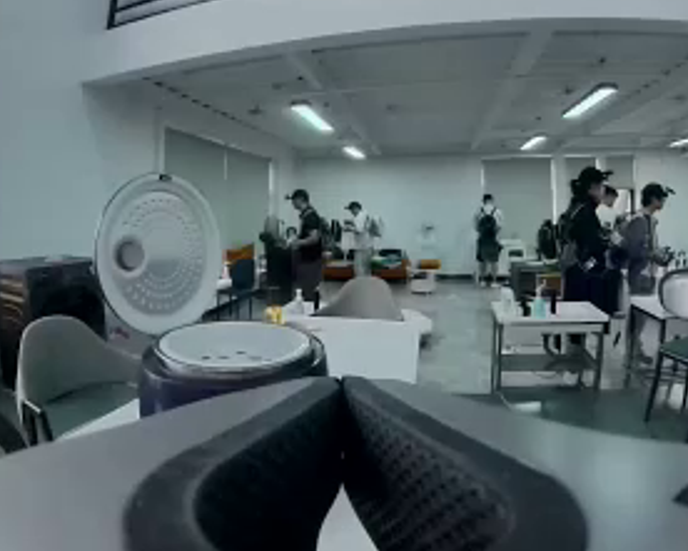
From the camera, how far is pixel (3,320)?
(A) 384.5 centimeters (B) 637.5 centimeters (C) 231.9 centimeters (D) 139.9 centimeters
C
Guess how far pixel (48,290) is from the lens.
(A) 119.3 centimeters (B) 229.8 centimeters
B
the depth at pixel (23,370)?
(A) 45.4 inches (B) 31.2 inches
A
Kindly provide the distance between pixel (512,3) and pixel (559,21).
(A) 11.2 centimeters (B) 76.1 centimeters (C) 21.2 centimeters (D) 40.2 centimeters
D
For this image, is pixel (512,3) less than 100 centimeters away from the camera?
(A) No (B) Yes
A
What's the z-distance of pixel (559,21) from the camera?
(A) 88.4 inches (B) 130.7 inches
A
